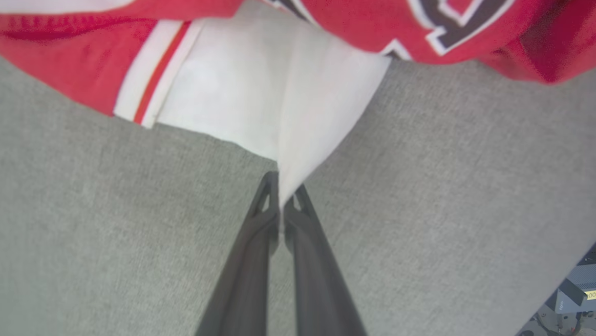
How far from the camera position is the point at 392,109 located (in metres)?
0.113

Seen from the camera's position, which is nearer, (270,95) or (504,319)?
(270,95)

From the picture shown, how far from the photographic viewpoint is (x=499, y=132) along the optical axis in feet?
0.384

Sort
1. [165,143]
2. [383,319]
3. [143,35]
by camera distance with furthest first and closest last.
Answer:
1. [383,319]
2. [165,143]
3. [143,35]

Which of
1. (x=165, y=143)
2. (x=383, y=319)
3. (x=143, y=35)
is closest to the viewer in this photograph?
(x=143, y=35)

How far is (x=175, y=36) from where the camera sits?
10.3 cm

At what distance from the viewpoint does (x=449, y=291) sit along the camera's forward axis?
0.484ft

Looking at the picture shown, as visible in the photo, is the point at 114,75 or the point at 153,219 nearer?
the point at 114,75

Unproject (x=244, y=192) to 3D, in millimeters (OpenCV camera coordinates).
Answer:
(-27, 12, 127)

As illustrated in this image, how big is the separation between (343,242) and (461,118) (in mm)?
83

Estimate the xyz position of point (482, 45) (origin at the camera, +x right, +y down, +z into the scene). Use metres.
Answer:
(0.062, -0.042, 0.083)

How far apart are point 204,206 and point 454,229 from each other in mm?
132

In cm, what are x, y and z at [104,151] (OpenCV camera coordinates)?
(-10.2, -0.9, 12.7)

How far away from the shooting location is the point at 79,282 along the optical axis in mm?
155

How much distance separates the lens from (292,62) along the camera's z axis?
0.105 meters

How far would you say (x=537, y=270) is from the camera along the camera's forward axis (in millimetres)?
146

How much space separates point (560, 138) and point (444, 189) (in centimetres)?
6.2

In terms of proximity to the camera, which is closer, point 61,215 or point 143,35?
point 143,35

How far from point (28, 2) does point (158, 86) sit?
6.2 centimetres

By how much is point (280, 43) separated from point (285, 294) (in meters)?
0.131

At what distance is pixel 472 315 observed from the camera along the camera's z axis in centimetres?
15.5

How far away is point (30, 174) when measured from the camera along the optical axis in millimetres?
136

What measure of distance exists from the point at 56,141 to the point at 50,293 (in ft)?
0.374
